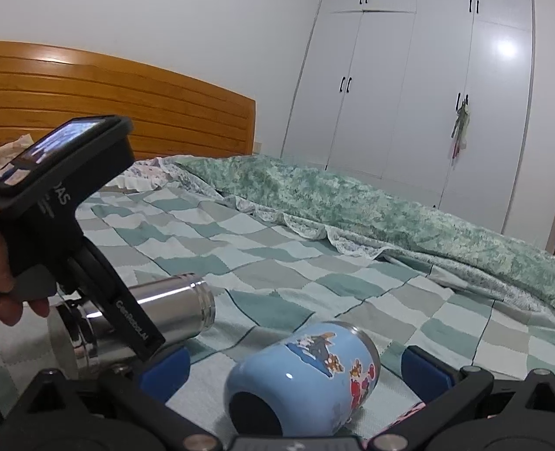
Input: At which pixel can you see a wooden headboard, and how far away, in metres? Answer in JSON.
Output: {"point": [99, 100], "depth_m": 1.32}
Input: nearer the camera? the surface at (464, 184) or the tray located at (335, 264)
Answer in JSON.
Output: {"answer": null}
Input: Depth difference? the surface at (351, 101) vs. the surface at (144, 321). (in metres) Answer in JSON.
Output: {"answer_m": 2.07}
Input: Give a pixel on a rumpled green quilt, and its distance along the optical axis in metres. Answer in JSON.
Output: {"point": [383, 218], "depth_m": 0.95}
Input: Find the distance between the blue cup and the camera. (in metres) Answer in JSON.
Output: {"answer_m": 0.18}
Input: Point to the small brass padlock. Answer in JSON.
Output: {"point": null}
